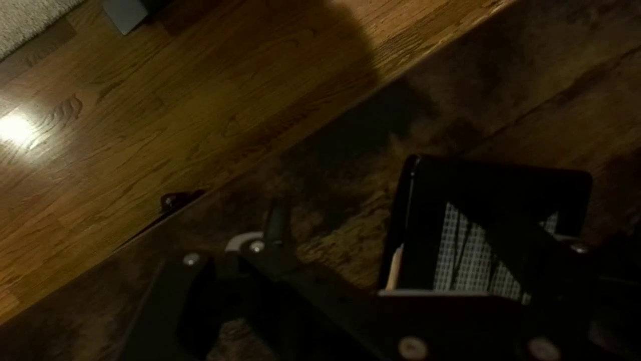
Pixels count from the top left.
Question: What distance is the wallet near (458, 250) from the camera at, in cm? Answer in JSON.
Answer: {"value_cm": 16.6}

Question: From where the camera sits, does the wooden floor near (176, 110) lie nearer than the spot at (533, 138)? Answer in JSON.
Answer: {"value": false}

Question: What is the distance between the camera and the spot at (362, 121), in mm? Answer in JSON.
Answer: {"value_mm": 185}

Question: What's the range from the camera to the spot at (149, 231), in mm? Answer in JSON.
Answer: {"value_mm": 194}

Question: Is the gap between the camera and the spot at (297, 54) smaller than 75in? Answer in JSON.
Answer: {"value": true}

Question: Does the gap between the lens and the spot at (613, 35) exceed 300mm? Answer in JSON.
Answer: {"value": false}

